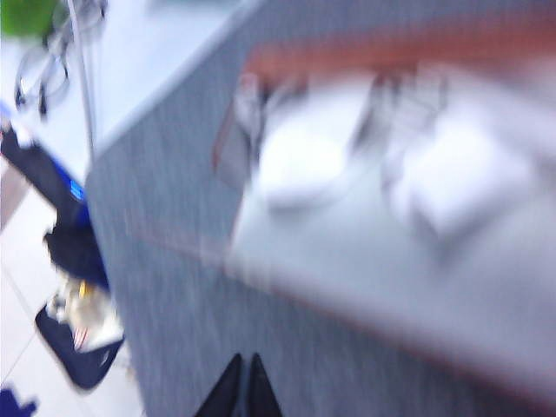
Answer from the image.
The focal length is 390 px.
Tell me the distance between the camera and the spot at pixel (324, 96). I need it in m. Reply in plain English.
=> I'd say 0.168 m.
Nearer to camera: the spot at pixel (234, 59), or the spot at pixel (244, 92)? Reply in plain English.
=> That's the spot at pixel (244, 92).
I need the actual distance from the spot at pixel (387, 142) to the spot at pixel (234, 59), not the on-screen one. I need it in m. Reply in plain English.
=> My estimate is 0.127 m.
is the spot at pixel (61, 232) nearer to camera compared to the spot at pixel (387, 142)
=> no
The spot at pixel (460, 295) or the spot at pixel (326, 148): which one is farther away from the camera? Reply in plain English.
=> It would be the spot at pixel (326, 148).
